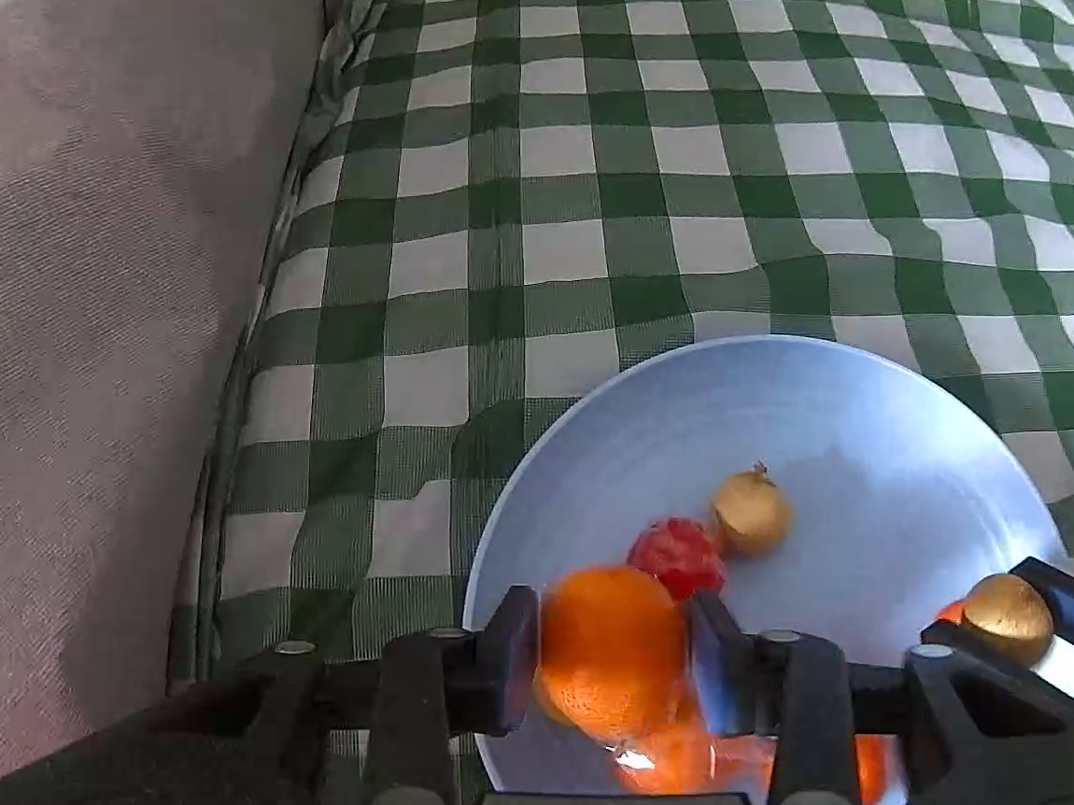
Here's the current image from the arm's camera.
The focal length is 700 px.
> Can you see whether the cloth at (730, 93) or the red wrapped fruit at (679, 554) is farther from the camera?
cloth
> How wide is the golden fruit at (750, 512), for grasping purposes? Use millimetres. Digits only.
24
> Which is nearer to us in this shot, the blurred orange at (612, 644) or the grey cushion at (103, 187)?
blurred orange
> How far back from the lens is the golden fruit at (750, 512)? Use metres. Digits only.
0.21
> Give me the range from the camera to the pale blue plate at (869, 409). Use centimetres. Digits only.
23
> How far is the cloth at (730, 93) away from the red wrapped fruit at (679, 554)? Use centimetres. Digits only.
24
